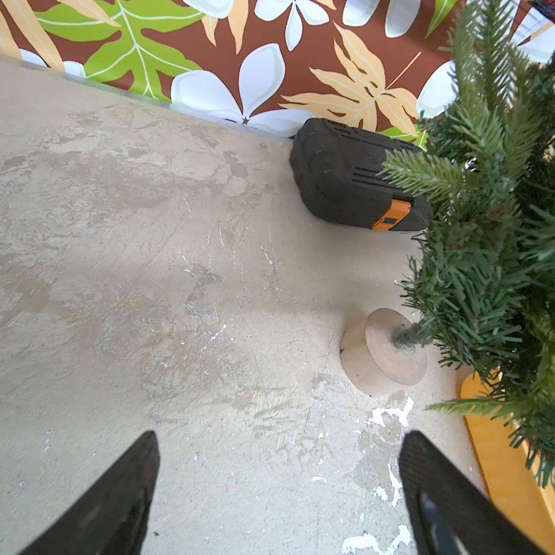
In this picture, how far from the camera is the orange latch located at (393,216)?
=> Approx. 446 millimeters
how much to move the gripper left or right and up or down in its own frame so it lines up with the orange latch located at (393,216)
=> 159 millimeters to the right; 44 millimeters down
